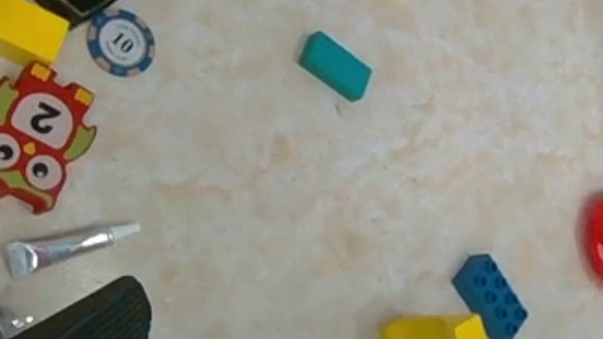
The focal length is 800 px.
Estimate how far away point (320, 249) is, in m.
0.535
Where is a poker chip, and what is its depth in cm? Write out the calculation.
Pixel: (119, 30)
Opposite edges: (94, 16), (145, 67)
Size in the image = sqrt((145 - 94)^2 + (67 - 16)^2) = 72 px
True size ≈ 4.0 cm
Distance = focal length * true size / size in the image = 800 * 4.0 / 72 = 44.4 cm
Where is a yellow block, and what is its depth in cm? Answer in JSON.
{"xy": [4, 25], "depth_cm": 40.1}
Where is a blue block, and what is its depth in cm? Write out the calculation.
Pixel: (483, 289)
Opposite edges: (467, 263), (515, 335)
Size in the image = sqrt((515 - 467)^2 + (335 - 263)^2) = 87 px
True size ≈ 6.7 cm
Distance = focal length * true size / size in the image = 800 * 6.7 / 87 = 61.6 cm
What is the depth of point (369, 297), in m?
0.555
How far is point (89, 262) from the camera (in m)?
0.437
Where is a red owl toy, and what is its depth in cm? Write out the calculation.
Pixel: (36, 136)
Opposite edges: (0, 198), (58, 82)
Size in the image = sqrt((58 - 0)^2 + (198 - 82)^2) = 130 px
True size ≈ 6.7 cm
Distance = focal length * true size / size in the image = 800 * 6.7 / 130 = 41.2 cm
